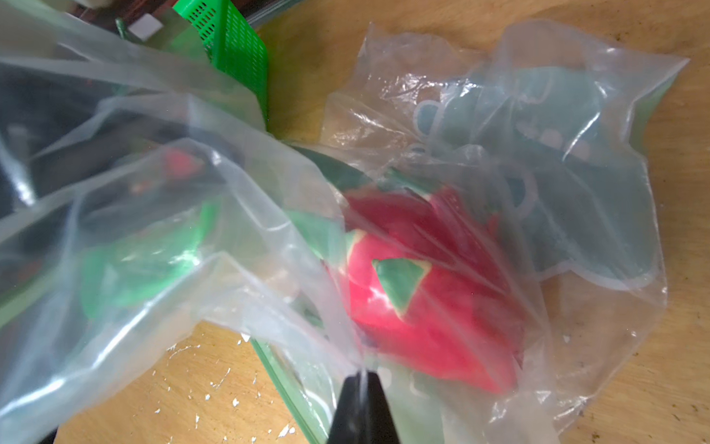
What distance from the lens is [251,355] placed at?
336 millimetres

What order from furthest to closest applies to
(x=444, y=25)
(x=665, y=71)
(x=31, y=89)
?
(x=444, y=25) > (x=665, y=71) > (x=31, y=89)

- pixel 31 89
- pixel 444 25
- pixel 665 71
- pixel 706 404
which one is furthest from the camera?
pixel 444 25

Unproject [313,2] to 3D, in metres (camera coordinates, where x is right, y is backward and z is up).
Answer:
(-0.055, -0.417, 0.270)

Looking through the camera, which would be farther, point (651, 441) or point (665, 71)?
point (665, 71)

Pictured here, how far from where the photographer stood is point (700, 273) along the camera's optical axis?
165mm

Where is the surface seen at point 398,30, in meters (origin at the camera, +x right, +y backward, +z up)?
(0.044, -0.318, 0.178)

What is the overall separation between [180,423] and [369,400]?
39.8cm

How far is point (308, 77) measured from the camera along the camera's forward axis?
387 mm

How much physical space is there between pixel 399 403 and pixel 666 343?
5.34 inches

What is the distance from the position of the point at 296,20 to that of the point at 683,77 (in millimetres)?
405

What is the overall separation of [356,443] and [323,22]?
0.427 metres

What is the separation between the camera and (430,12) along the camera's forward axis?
0.987 ft

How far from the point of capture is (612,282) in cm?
18.1

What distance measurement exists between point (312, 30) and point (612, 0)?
30.9cm

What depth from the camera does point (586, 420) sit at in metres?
0.178

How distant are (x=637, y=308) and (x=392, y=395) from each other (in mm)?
134

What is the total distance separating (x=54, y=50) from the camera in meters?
0.112

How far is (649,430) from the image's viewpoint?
6.48 inches

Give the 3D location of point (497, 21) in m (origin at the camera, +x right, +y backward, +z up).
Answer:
(0.115, -0.259, 0.152)

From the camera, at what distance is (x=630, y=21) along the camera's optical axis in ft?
0.674
